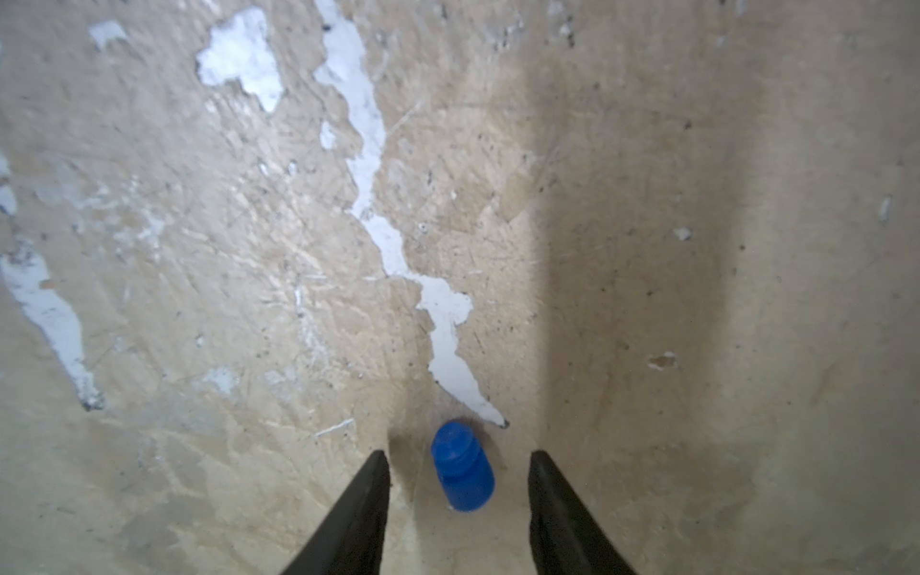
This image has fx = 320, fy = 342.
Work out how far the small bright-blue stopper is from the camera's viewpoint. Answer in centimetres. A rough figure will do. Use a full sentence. Looking through the camera, the small bright-blue stopper is about 9 cm away.
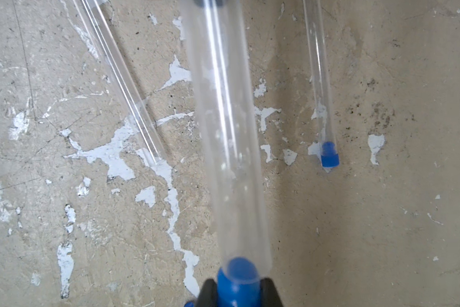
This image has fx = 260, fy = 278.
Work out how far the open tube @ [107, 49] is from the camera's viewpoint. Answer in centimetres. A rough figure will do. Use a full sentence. Looking through the camera, the open tube @ [107, 49] is about 19 cm away.
